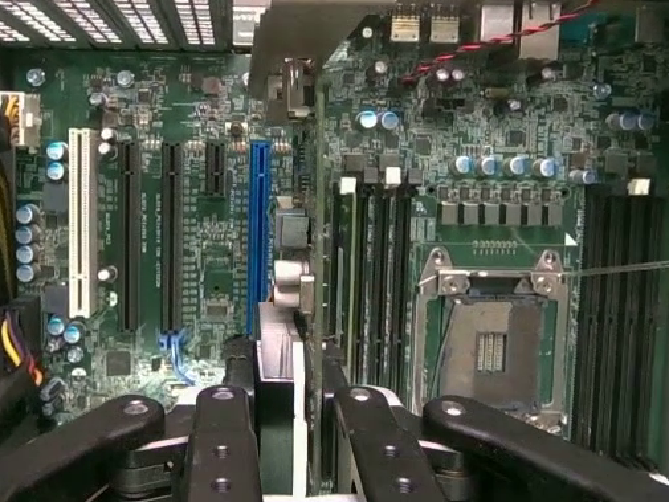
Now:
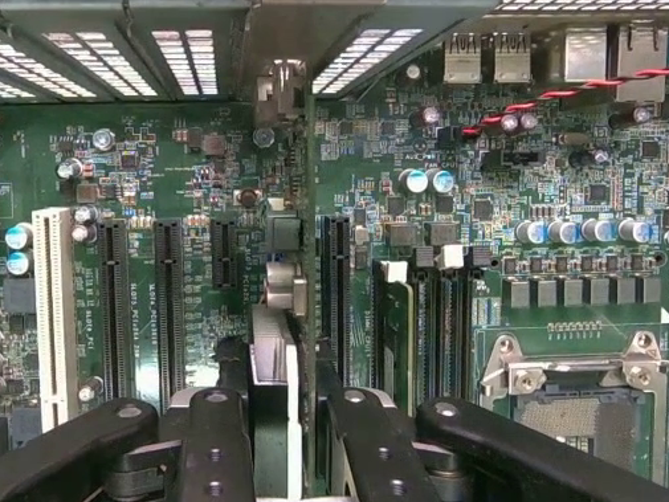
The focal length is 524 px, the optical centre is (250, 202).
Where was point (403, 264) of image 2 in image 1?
[352, 179]
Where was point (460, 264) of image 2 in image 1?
[398, 182]
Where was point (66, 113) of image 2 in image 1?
[97, 57]
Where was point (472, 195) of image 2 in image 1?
[414, 134]
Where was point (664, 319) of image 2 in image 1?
[567, 242]
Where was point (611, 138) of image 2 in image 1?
[528, 94]
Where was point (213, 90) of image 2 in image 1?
[211, 40]
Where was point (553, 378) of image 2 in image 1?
[475, 284]
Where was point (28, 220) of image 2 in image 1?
[64, 138]
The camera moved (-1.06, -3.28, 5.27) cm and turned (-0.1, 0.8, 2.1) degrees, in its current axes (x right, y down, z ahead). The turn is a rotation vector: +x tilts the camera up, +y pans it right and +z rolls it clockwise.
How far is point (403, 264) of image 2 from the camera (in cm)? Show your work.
In image 1: (352, 179)
Lens distortion: small
Corrected for the turn = (352, 179) rotated by (0.1, -0.8, -2.1) degrees = (344, 175)
Parallax in y = 175 - 264 = -89 px
Pixels from centre = 175 - 202 = -27 px
Depth = (focal length × move down - pixels from centre × move ahead) / parallax = (524 × (-3.28) - (-27) × 5.27) / (-89) = (-1718.72 - (-142.29)) / (-89) = -1576.43 / (-89) = 17.7 cm
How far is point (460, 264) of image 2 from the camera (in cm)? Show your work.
In image 1: (398, 182)
Lens distortion: small
Corrected for the turn = (398, 182) rotated by (0.1, -0.8, -2.1) degrees = (389, 176)
Parallax in y = 176 - 264 = -88 px
Pixels from centre = 176 - 202 = -26 px
Depth = (focal length × move down - pixels from centre × move ahead) / parallax = (524 × (-3.28) - (-26) × 5.27) / (-88) = (-1718.72 - (-137.02)) / (-88) = -1581.7 / (-88) = 18.0 cm
